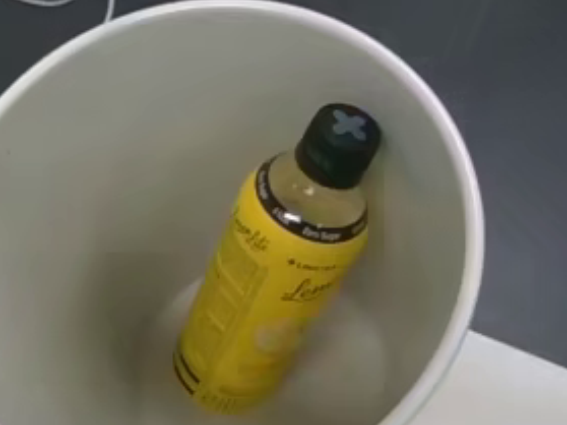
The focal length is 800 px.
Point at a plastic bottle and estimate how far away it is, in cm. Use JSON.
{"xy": [271, 271], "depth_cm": 36.4}
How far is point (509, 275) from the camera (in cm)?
119.5
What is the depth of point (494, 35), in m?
1.37
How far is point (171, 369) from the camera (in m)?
0.50
